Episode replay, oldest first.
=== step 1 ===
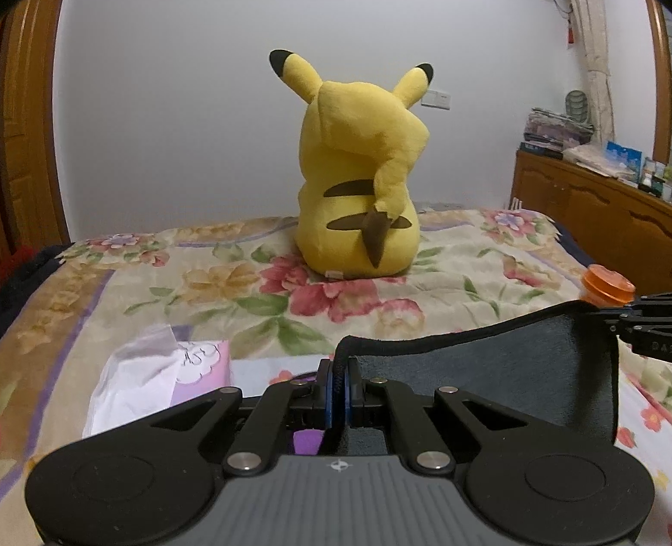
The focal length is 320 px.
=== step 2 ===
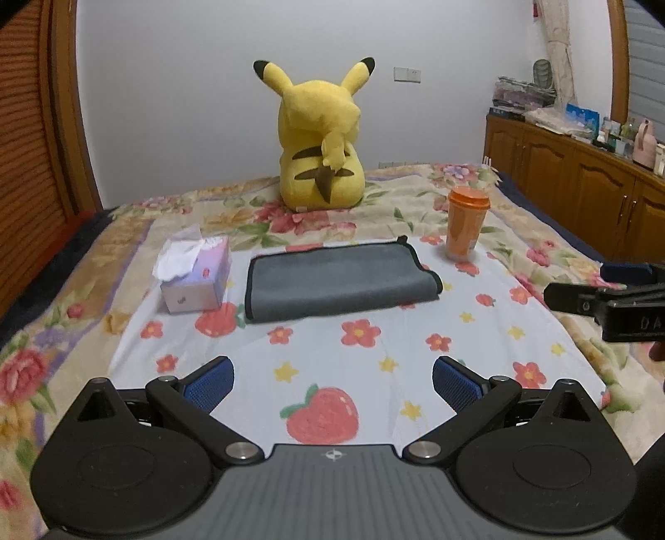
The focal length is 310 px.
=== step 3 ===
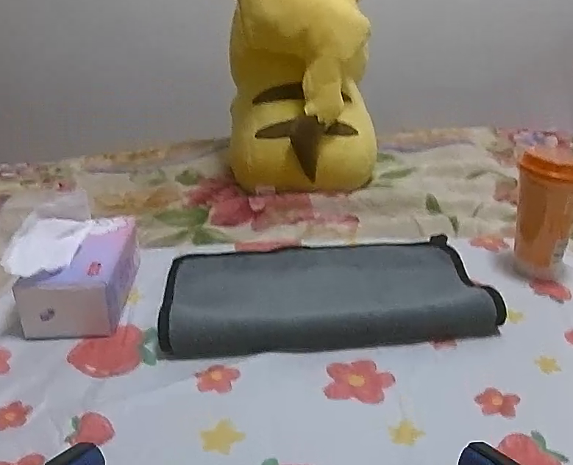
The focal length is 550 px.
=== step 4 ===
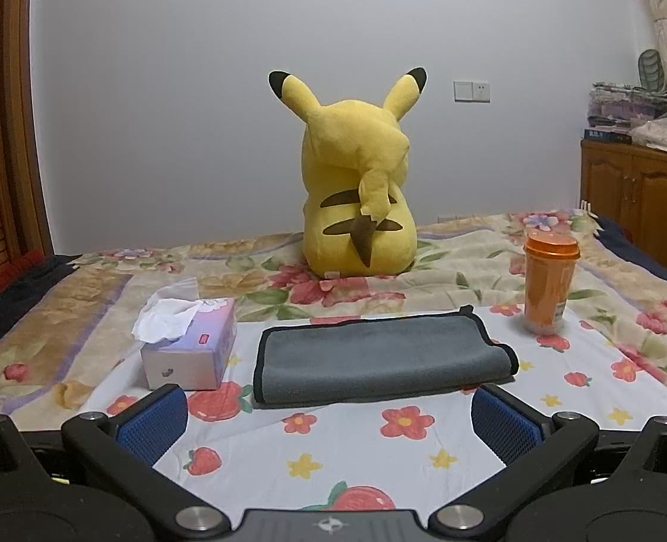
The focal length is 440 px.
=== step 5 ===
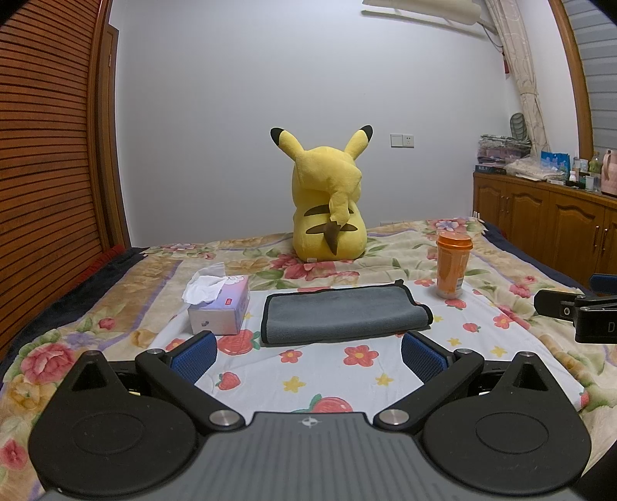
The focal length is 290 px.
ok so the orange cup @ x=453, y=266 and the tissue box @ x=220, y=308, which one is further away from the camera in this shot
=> The orange cup.
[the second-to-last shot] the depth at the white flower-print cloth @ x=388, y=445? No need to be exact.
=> 40 centimetres.
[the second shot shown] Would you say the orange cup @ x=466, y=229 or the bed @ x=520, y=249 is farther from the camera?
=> The bed.
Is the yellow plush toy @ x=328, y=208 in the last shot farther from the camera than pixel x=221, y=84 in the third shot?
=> No.
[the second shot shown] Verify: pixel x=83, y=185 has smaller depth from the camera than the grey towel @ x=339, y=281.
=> No.
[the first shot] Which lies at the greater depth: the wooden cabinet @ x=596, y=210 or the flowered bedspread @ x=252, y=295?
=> The wooden cabinet.
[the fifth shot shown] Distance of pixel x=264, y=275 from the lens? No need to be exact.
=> 82 centimetres.
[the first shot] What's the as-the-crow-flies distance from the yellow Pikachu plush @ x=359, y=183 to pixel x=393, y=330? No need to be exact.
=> 25 centimetres.
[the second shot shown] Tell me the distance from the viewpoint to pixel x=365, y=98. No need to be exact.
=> 156 centimetres.
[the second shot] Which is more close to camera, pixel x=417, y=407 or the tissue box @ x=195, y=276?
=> Pixel x=417, y=407.
